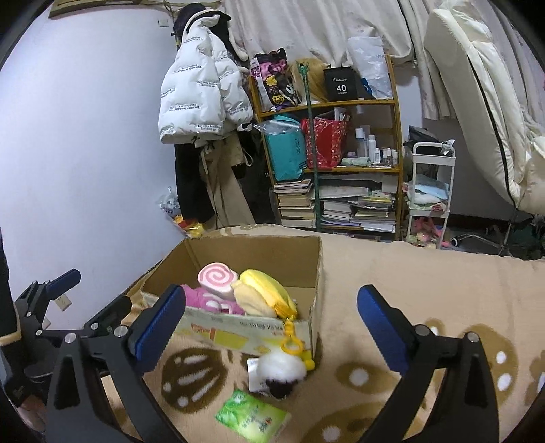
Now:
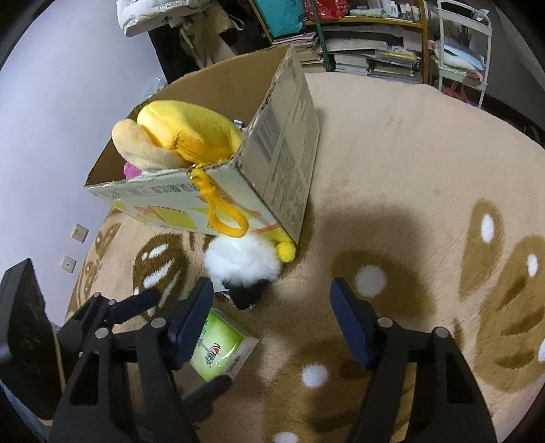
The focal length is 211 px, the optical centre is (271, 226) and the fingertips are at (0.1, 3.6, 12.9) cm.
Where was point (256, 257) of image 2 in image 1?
[296, 366]
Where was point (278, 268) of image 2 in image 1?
[305, 373]
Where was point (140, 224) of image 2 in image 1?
[176, 335]
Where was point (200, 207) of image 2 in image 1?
[267, 337]
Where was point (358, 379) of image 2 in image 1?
[360, 430]
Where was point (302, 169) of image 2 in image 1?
[319, 318]
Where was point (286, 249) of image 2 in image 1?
[310, 363]
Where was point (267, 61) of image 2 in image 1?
[305, 248]
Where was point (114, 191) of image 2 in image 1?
[192, 313]
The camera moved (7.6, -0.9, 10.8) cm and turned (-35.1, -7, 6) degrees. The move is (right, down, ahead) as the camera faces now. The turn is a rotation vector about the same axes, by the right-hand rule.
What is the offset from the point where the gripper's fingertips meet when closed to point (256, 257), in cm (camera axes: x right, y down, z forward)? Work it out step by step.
Same point in image 1: (296, 366)
Lens distortion: too large to triangulate
Estimated depth ≈ 14.3 cm
Right of the camera = (x - centre x) · depth / focal length = (256 - 271) · 14.3 / 211 = -1.0 cm
Down from the camera = (y - centre y) · depth / focal length = (257 - 226) · 14.3 / 211 = 2.1 cm
Offset = (right, down, depth) - fingertips = (-1.0, 2.1, 14.3) - (0.1, 3.6, 12.9) = (-1.1, -1.5, 1.4) cm
Between the fingers? no
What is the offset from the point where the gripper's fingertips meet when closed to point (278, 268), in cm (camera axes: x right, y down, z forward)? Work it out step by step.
Same point in image 1: (305, 373)
Lens distortion: too large to triangulate
Estimated depth ≈ 14.6 cm
Right of the camera = (x - centre x) · depth / focal length = (278 - 271) · 14.6 / 211 = 0.5 cm
Down from the camera = (y - centre y) · depth / focal length = (268 - 226) · 14.6 / 211 = 2.9 cm
Offset = (right, down, depth) - fingertips = (0.5, 2.9, 14.6) - (0.1, 3.6, 12.9) = (0.4, -0.7, 1.7) cm
Between the fingers? no
